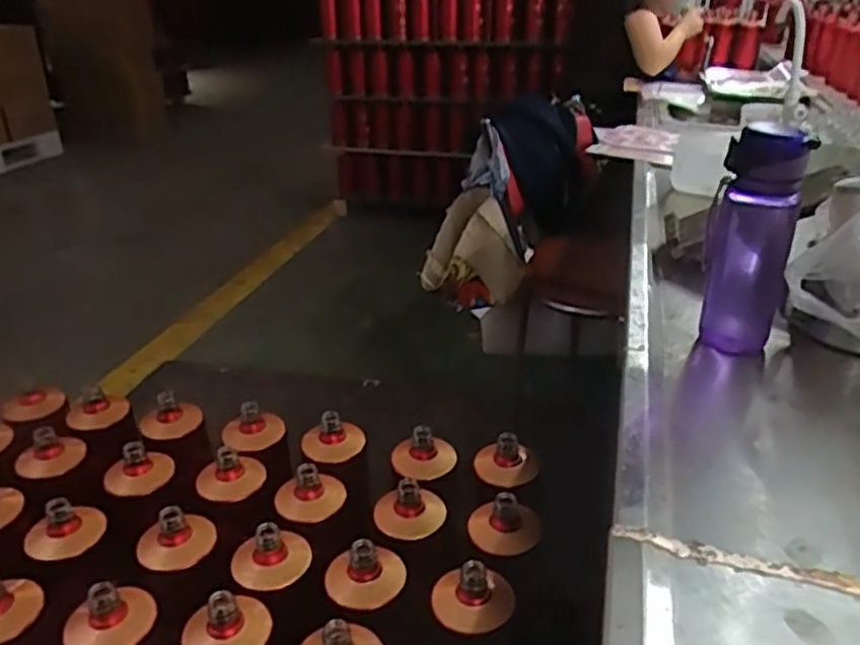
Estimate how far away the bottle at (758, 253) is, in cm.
71.7
